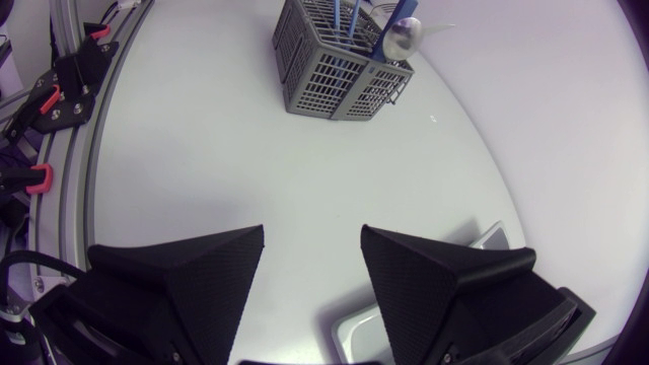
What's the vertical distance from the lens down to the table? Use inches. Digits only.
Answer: 8.8
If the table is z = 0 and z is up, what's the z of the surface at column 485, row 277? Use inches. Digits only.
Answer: 7.7
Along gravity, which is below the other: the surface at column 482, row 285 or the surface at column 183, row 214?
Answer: surface at column 183, row 214
